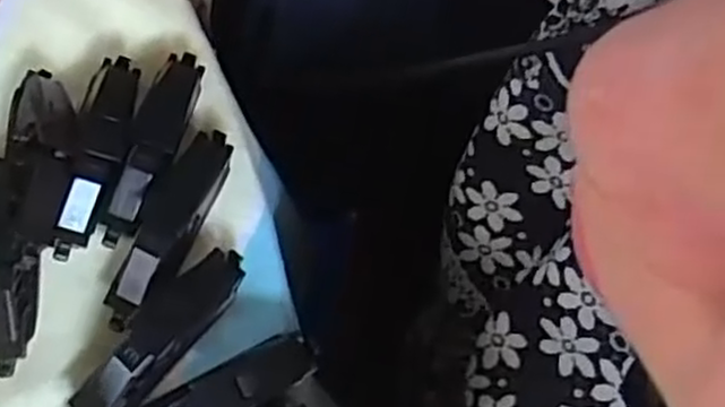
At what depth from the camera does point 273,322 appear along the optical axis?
308 mm

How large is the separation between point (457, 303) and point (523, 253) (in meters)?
0.05

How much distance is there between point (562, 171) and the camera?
0.35 m

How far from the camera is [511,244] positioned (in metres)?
0.38

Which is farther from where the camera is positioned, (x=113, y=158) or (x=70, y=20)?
(x=70, y=20)

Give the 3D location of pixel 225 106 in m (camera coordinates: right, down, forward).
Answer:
(-0.057, -0.040, 0.328)

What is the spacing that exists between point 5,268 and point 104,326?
4.1 centimetres

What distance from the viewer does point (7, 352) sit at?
11.29 inches

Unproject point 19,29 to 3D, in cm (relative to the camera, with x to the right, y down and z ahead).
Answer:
(-14.3, -7.2, 32.1)

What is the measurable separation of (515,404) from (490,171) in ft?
0.32

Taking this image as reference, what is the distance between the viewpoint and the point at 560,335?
0.34m

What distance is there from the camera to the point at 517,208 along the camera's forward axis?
366 millimetres

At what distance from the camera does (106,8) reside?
32.9 cm

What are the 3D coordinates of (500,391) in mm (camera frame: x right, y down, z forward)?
(55, 76, 347)

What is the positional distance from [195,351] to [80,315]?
0.148 feet

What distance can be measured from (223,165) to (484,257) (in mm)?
138

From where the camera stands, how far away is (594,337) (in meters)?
0.33

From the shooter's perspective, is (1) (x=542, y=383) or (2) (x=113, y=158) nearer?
(2) (x=113, y=158)

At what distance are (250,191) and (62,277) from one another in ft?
0.26

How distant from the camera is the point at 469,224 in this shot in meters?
0.38
